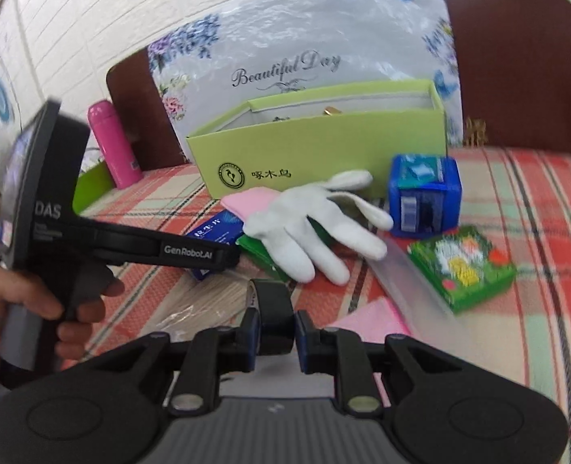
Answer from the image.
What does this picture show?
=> A black gripper device is held over a checked tablecloth with a white glove, a green box and several small packages on it.
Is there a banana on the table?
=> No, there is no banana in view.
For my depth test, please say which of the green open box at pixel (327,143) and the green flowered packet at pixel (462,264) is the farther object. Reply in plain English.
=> Of the green open box at pixel (327,143) and the green flowered packet at pixel (462,264), the one with the larger depth is the green open box.
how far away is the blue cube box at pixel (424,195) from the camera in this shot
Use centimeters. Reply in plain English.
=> The distance between the lens and the blue cube box at pixel (424,195) is 20.0 cm.
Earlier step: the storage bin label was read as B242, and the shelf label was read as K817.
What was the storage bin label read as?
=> B242
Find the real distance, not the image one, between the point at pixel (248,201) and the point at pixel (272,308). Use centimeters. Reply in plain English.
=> The direct distance between the point at pixel (248,201) and the point at pixel (272,308) works out to 16.9 cm.
